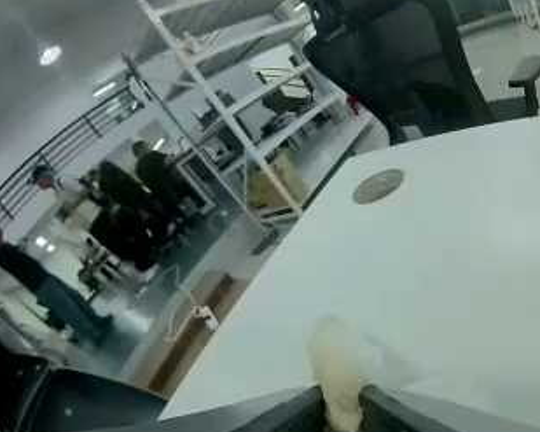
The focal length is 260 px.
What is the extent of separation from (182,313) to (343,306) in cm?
186.8

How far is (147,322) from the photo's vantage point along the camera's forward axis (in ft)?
6.975

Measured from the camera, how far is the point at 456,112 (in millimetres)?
616

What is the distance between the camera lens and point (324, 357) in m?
0.100

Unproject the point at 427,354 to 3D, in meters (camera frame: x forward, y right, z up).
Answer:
(0.102, 0.074, -0.067)

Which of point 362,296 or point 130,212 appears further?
point 130,212

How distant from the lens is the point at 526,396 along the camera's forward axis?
56 millimetres

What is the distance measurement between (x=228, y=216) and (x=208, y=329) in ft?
5.250

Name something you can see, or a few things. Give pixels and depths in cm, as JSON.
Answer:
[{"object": "black office chair", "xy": [404, 37], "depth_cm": 53.0}, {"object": "tissue", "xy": [334, 380], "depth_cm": 9.3}]

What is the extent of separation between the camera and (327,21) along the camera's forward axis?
610 millimetres

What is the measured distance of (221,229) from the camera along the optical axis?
2681 millimetres

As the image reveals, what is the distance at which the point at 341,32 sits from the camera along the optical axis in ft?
2.002

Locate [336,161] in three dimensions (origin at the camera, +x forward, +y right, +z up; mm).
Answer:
(2436, 602, 519)

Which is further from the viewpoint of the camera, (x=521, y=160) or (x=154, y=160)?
(x=154, y=160)

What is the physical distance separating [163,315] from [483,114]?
2.294m

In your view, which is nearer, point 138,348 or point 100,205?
point 138,348

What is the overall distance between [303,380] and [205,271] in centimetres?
216.3

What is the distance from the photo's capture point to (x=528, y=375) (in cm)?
6.1
